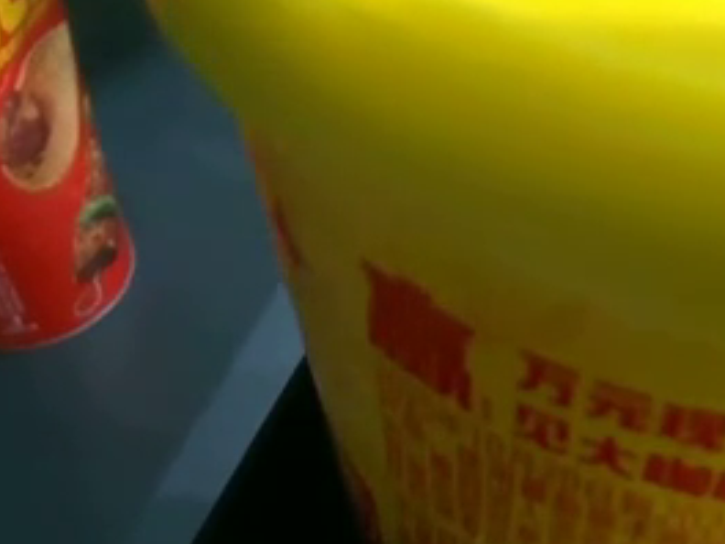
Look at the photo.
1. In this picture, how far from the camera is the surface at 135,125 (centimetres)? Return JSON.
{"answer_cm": 37.5}
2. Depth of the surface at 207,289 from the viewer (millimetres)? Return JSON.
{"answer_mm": 324}
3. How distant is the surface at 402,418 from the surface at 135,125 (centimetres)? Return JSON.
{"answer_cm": 33.8}
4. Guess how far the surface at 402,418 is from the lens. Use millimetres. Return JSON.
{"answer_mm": 55}
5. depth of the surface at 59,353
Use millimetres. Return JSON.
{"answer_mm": 307}
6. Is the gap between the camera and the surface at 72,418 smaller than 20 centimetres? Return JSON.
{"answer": false}
